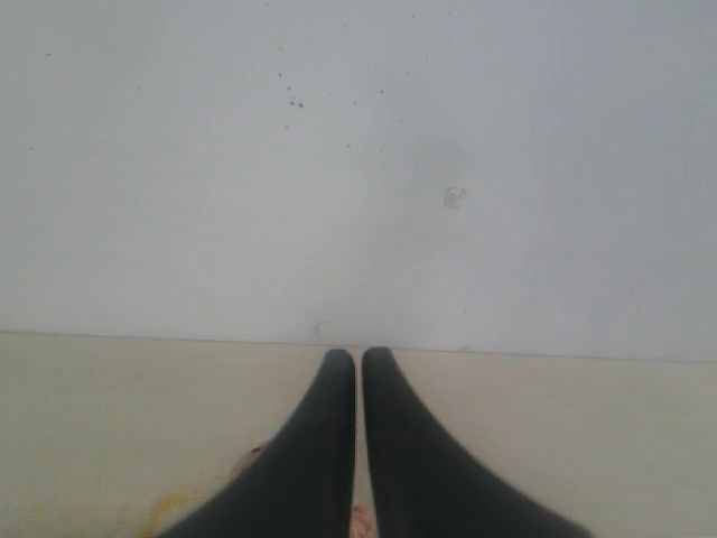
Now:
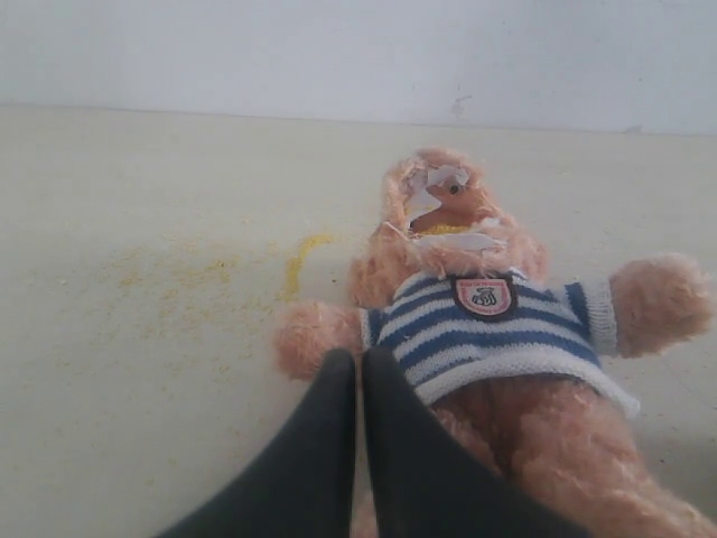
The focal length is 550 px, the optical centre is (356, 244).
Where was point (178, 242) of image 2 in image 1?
[27, 513]
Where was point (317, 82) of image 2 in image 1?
[188, 309]
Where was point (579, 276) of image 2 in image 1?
hidden
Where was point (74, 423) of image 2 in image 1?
out of view
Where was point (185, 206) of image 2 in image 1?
[39, 463]
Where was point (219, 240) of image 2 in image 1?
[70, 508]
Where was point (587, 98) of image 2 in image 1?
[425, 325]
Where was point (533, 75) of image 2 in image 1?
[380, 308]
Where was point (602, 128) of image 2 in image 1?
[439, 348]
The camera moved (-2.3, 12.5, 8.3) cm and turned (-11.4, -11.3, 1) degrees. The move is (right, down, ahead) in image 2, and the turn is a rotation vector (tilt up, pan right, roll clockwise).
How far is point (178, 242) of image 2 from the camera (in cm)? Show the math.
Match in image 1: (27, 513)
Lens distortion: small
Corrected for the turn = (27, 513) rotated by (11.4, 11.3, -1) degrees = (180, 375)
Disparity in y = 375 - 242 = 133 px
Pixels from centre = 375 - 244 = 131 px
Depth = (focal length * move down - pixels from centre * move ahead) / disparity = (550 * 12.5 - 131 * 8.3) / 133 = (6875 - 1087.3) / 133 = 5787.7 / 133 = 43.5 cm
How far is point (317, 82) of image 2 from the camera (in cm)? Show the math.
Match in image 1: (188, 309)
Lens distortion: small
Corrected for the turn = (188, 309) rotated by (11.4, 11.3, -1) degrees = (302, 200)
Disparity in y = 200 - 82 = 118 px
Pixels from centre = 200 - 244 = -44 px
Depth = (focal length * move down - pixels from centre * move ahead) / disparity = (550 * 12.5 - (-44) * 8.3) / 118 = (6875 - (-365.2)) / 118 = 7240.2 / 118 = 61.4 cm
